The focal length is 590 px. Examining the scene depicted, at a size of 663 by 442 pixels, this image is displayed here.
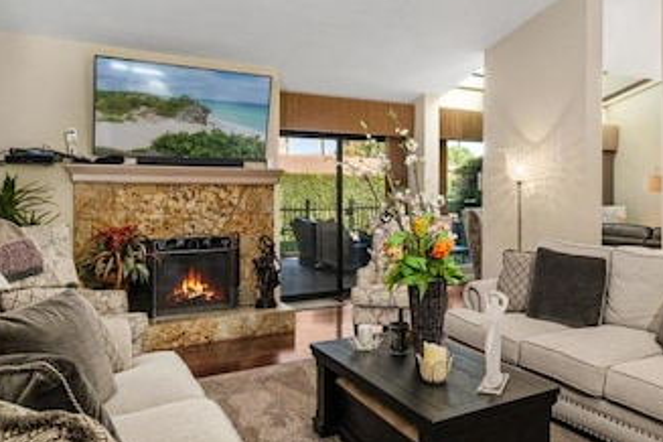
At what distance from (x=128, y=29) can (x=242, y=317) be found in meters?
2.61

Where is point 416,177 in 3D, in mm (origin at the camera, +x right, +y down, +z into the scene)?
(1031, -521, 6871)

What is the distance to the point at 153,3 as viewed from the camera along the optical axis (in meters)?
4.81

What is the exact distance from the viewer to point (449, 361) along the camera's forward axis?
2589 millimetres

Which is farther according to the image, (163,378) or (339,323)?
(339,323)

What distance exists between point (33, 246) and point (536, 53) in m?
4.27

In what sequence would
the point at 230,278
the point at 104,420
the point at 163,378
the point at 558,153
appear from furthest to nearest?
the point at 230,278 > the point at 558,153 > the point at 163,378 > the point at 104,420

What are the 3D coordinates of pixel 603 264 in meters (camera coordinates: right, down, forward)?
(1.70, 0.28, 3.46)

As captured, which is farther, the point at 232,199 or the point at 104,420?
the point at 232,199

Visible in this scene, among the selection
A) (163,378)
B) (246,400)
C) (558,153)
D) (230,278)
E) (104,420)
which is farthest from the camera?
(230,278)

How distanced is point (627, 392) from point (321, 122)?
15.7 ft

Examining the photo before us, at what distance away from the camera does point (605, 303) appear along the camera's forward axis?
3.44 meters

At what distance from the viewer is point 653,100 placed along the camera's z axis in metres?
8.18

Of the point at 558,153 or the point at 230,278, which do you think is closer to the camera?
the point at 558,153

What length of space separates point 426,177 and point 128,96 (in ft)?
10.7

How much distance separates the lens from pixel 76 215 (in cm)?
549

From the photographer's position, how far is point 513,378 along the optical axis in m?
2.55

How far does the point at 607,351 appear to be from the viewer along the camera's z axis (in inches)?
113

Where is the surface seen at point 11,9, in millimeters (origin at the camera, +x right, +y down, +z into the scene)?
(-2312, -1597, 4815)

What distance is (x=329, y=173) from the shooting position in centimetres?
686

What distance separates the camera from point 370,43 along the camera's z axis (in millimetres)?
5544

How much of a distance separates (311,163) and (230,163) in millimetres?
1272

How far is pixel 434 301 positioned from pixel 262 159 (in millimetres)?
3555
